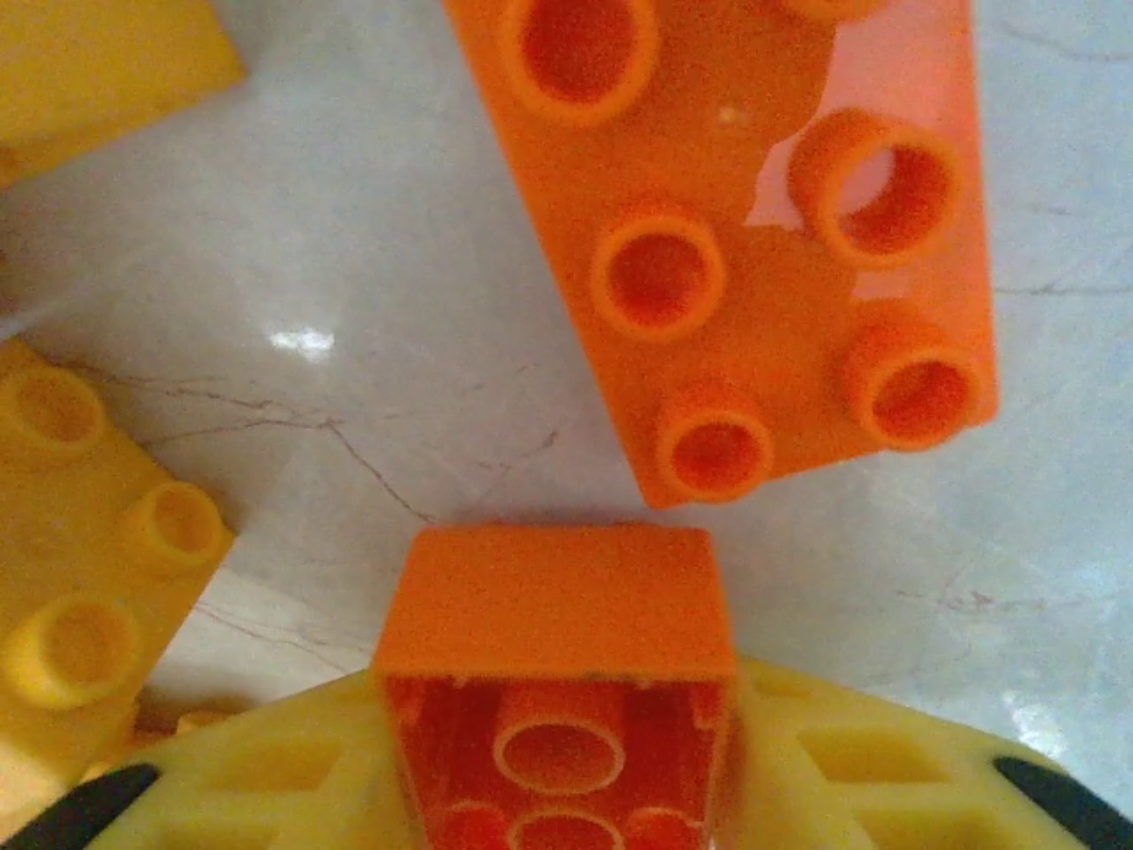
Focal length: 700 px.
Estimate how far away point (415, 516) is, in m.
0.080
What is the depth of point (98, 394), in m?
0.074
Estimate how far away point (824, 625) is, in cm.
8.7
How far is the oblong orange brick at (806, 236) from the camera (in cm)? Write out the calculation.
Real span ≈ 3.2 cm
Opposite edges: (545, 254), (985, 224)
Apparent span = √((985 − 545)² + (254 − 224)²) = 441 px
Depth = focal length × real span / apparent span = 700 × 3.2 / 441 = 5.1 cm
